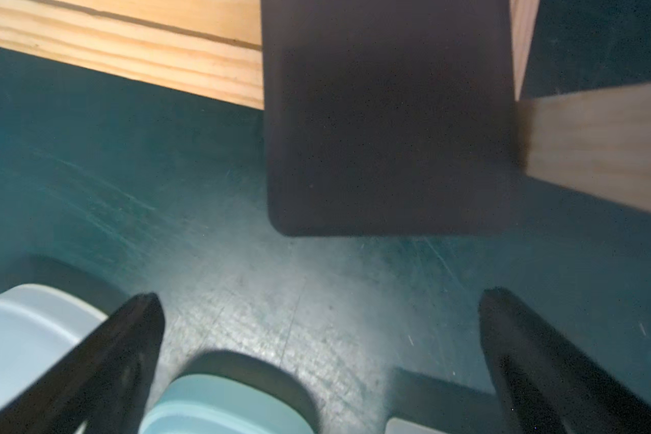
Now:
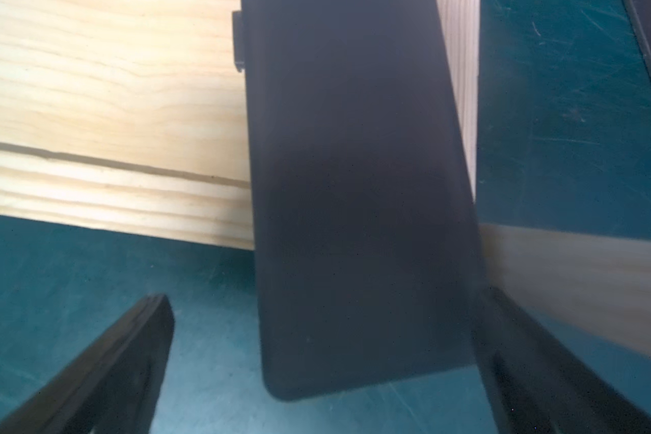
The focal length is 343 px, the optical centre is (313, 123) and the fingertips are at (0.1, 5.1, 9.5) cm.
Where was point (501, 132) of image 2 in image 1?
out of view
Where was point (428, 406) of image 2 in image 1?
[460, 260]
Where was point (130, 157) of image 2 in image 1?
[161, 18]
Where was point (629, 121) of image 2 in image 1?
out of view
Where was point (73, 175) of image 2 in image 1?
[114, 31]
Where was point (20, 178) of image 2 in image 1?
[75, 32]
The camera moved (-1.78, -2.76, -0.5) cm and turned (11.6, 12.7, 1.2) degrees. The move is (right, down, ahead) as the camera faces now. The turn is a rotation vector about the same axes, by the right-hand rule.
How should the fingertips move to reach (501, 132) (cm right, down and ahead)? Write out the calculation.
Same point in image 1: out of view, so can't triangulate
Estimated depth ≈ 17.0 cm
Right of the camera = (x − centre x) × depth ÷ focal length = (501 − 313) × 17.0 ÷ 343 = 9.3 cm
Down from the camera = (y − centre y) × depth ÷ focal length = (132 − 123) × 17.0 ÷ 343 = 0.4 cm
Offset = (right, down, depth) − fingertips = (9.3, 0.4, 17.0) − (0.1, 5.1, 9.5) = (9.2, -4.7, 7.5) cm
Is that point where the fingertips would close? no
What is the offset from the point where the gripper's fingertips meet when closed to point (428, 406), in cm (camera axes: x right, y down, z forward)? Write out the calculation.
Same point in image 1: (460, 260)
Lens distortion: small, but non-square pixels can throw off triangulation
Estimated depth ≈ 14.0 cm
Right of the camera ≈ 4.7 cm
Down from the camera ≈ 10.8 cm
Offset = (right, down, depth) − fingertips = (4.7, 10.8, 14.0) − (0.1, 5.1, 9.5) = (4.6, 5.7, 4.5) cm
Is that point where the fingertips would close? no
